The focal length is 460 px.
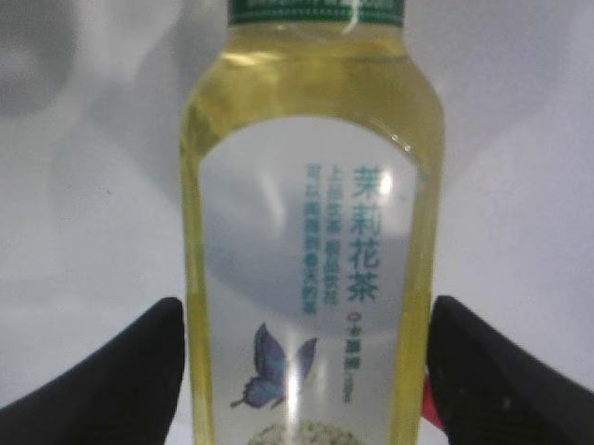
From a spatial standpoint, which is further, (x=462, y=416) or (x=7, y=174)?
(x=7, y=174)

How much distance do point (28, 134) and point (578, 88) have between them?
0.566ft

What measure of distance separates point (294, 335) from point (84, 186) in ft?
0.309

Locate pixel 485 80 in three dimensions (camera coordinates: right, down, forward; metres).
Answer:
(0.058, -0.044, 0.142)

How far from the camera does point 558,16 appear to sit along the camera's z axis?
0.447 feet

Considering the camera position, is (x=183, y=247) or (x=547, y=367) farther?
(x=183, y=247)

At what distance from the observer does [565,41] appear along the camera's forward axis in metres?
0.138

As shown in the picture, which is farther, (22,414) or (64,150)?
(64,150)

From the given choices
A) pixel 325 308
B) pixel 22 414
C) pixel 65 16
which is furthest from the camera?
pixel 65 16

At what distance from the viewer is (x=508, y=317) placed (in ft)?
0.547

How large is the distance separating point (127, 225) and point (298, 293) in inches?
3.32

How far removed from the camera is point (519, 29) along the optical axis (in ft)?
0.450

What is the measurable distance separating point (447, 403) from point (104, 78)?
0.131 metres

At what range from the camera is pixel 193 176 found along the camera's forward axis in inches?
3.73

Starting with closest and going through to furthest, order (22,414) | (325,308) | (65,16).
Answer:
(22,414)
(325,308)
(65,16)

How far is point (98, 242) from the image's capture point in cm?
15.7

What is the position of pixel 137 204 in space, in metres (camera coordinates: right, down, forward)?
(-0.053, -0.006, 0.153)

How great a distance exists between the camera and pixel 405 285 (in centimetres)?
9.9

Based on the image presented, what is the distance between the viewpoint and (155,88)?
14.2 cm

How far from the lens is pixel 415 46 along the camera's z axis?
13.9 cm

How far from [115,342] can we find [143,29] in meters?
0.093

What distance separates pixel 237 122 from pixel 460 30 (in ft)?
0.285

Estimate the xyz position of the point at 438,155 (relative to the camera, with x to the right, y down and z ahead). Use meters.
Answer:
(0.045, -0.022, 0.148)
